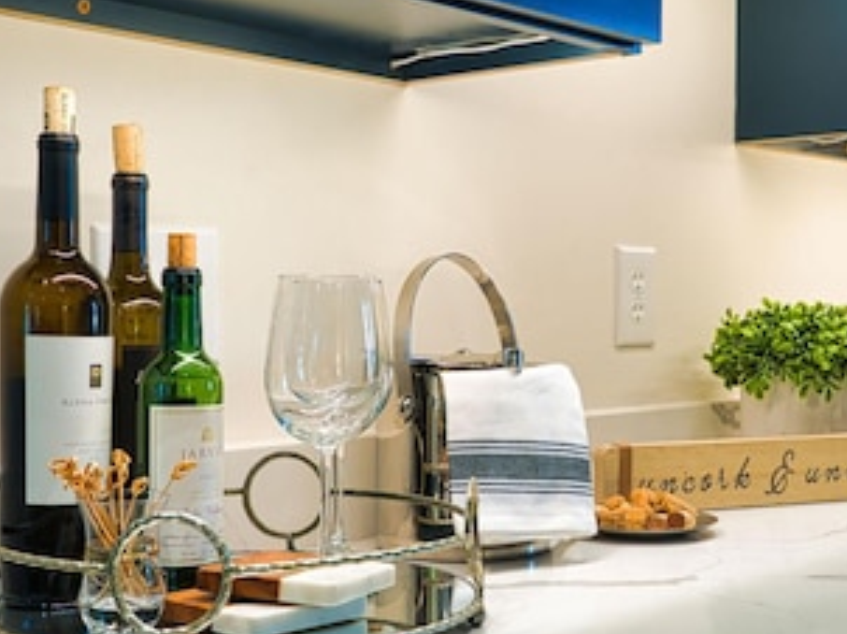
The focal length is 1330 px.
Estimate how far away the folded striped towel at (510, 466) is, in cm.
127.4
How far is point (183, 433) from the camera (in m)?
1.011
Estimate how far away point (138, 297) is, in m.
1.049
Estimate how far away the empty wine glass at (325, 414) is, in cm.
108.3
